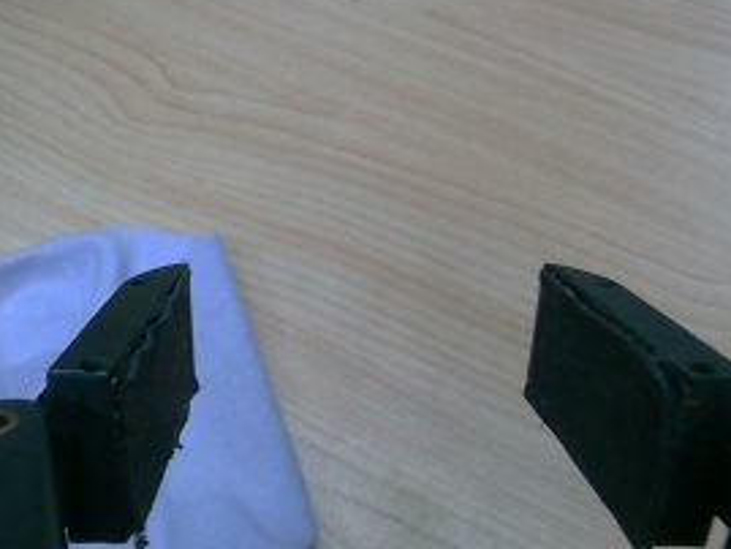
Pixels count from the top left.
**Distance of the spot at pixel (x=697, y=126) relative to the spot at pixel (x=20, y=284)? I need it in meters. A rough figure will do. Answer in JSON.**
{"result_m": 0.26}

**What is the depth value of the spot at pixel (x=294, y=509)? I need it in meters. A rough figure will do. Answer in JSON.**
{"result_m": 0.15}

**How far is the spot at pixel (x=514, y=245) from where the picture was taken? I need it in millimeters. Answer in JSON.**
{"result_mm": 211}

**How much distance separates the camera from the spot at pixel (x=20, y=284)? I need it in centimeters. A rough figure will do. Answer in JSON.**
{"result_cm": 18}

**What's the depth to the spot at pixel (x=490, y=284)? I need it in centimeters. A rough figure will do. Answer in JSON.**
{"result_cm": 20}

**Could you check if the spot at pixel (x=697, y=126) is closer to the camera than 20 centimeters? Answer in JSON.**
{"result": false}

